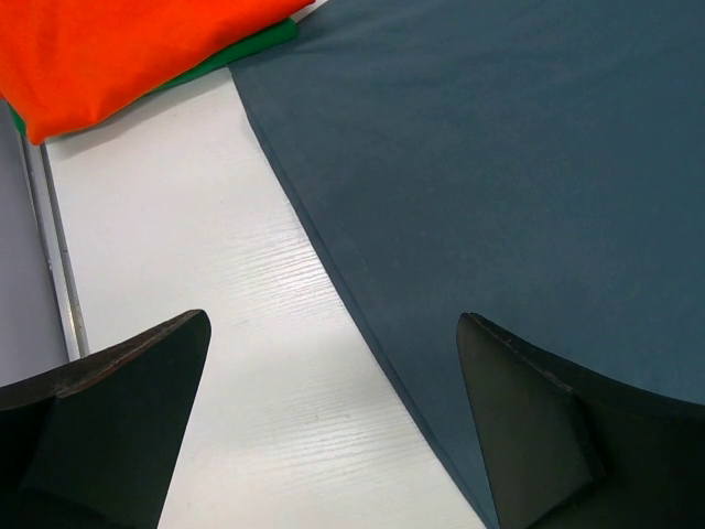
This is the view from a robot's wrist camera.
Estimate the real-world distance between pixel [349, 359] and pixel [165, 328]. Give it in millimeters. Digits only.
237
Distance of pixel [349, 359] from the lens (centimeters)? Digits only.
34.8
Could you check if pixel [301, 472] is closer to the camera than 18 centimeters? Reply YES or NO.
NO.
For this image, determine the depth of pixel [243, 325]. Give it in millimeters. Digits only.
356
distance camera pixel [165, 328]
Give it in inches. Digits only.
4.9
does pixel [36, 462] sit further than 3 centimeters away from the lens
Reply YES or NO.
YES.
